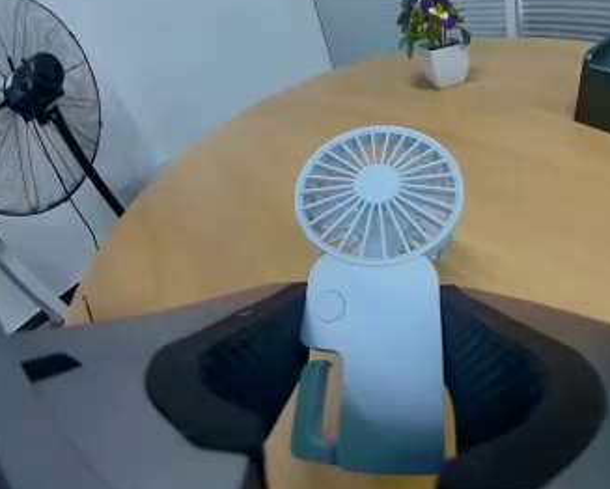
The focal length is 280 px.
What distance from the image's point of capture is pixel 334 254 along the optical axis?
0.365 feet

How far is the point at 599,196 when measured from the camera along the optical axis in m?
0.15

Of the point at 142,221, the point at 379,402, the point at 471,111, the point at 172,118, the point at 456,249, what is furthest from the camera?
the point at 172,118

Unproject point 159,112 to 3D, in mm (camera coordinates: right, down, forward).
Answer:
(-885, -695, 1507)

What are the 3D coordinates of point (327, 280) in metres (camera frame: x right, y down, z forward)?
(0.008, 0.014, 0.111)

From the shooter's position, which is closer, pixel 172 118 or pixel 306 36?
pixel 306 36

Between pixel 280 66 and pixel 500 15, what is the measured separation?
4.235 ft

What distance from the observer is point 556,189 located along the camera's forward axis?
0.18 m

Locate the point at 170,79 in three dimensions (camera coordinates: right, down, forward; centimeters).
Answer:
(-81.2, -85.9, 140.4)

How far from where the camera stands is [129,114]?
1.47m

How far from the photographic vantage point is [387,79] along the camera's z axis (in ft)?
1.52

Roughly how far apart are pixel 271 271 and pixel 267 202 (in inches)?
3.93

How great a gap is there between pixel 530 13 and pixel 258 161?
84.3cm

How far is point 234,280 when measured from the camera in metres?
0.27

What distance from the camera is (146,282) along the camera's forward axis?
1.035 ft

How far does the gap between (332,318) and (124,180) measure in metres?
2.02

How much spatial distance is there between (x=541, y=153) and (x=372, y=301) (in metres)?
0.25

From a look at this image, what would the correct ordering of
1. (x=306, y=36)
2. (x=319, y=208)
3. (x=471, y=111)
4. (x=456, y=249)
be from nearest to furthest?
1. (x=319, y=208)
2. (x=456, y=249)
3. (x=471, y=111)
4. (x=306, y=36)

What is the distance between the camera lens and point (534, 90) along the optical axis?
266 mm

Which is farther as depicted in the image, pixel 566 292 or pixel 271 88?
pixel 271 88

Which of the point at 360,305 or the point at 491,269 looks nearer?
the point at 360,305

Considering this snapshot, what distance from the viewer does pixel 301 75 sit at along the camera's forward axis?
153.7 cm

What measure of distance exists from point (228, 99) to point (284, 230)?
5.173ft
